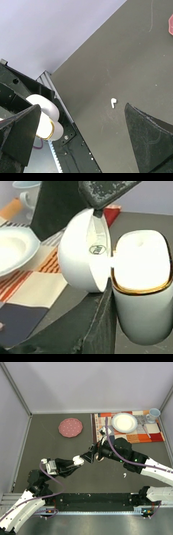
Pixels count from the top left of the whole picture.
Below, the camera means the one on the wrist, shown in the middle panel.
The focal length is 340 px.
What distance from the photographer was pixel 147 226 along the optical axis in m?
0.787

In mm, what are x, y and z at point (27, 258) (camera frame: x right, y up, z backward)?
(-111, 18, -689)

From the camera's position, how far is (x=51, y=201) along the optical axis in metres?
0.224

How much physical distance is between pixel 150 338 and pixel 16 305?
524mm

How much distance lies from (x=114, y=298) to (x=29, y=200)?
77.9 cm

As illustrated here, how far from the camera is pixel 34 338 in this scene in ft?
0.295

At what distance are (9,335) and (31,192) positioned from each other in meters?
0.409

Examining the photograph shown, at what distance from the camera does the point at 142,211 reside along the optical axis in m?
0.905

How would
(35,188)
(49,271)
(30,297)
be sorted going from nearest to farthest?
(30,297) < (49,271) < (35,188)

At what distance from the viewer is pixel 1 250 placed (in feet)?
2.518

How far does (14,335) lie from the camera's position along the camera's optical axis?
0.565 m

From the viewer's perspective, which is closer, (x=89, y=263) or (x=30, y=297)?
(x=89, y=263)

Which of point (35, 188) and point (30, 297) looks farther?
point (35, 188)

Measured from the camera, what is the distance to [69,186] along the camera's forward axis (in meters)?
0.229

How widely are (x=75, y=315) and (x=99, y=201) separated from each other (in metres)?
0.050

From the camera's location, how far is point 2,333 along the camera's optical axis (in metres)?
0.575

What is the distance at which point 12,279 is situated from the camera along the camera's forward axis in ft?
2.276

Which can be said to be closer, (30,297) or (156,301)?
(156,301)

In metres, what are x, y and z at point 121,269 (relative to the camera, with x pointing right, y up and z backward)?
(0.013, -0.001, -0.122)

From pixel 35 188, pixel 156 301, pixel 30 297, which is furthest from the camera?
pixel 35 188

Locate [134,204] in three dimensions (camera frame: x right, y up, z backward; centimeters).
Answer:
(13.0, 17.0, -90.9)

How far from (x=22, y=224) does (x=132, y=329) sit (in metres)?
0.809

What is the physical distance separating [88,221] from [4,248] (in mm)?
668
